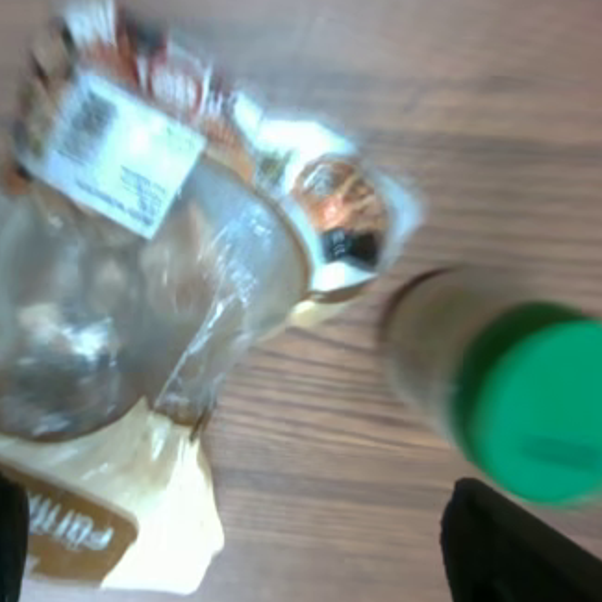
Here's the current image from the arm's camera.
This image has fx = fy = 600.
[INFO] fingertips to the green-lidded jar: 0.14 m.
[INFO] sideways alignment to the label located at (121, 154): 0.04 m left.
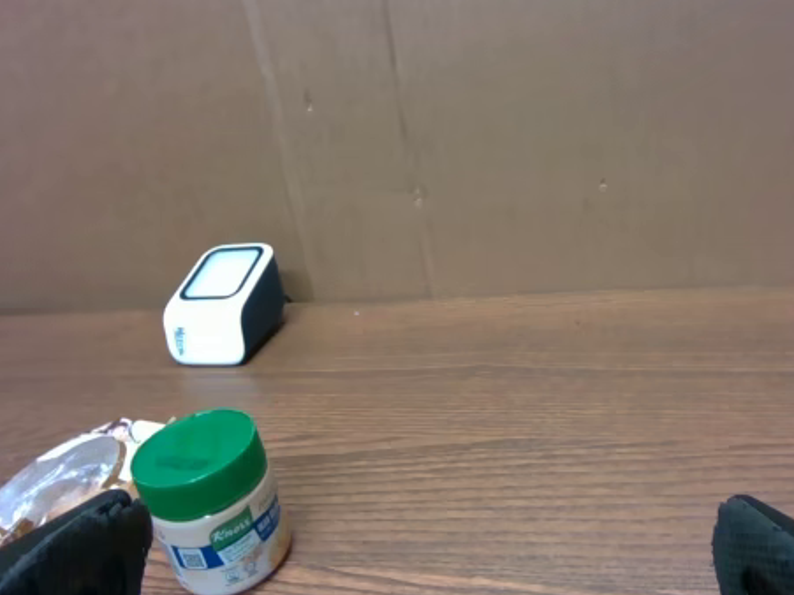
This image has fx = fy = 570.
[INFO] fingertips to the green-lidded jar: 0.24 m.
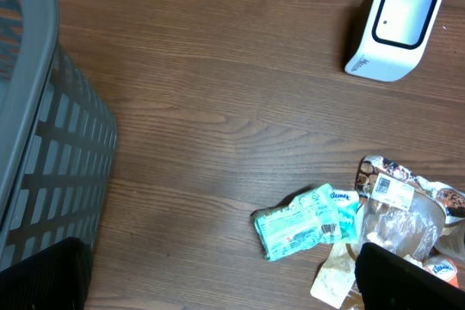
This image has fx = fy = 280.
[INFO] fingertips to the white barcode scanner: 0.43 m.
